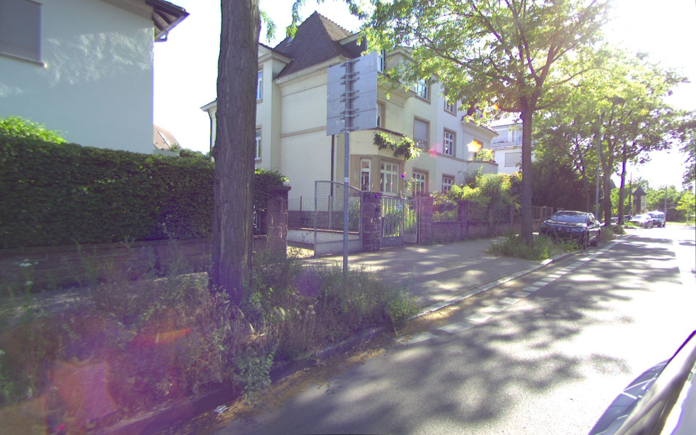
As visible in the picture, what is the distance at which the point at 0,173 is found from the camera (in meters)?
4.89

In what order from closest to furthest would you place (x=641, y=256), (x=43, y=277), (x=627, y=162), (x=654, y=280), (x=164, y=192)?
(x=43, y=277) → (x=164, y=192) → (x=654, y=280) → (x=641, y=256) → (x=627, y=162)

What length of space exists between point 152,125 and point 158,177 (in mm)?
5627

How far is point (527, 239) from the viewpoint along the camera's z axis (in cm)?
1278

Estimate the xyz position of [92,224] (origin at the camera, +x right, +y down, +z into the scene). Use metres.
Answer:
(-4.01, 0.18, 5.76)

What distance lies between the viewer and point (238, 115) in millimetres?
3868

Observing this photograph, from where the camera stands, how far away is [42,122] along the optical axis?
9.12 meters

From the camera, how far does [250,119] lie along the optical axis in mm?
4012

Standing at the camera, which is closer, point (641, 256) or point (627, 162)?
point (641, 256)

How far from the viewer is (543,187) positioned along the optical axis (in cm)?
3201

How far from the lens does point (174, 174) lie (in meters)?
6.64

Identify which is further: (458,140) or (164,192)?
(458,140)

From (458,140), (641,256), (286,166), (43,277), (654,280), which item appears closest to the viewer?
(43,277)

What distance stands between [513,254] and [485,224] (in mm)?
6553

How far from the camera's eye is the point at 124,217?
6.08 meters

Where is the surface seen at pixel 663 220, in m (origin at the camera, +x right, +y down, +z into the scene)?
(38.90, 0.85, 43.74)

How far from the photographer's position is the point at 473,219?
16.9 m

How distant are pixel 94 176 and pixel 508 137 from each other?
48.9 meters

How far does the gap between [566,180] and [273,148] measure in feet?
86.2

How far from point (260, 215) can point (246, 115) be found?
4.61m

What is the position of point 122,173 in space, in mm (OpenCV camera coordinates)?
(-3688, -648, 6012)

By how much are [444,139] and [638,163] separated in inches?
1152
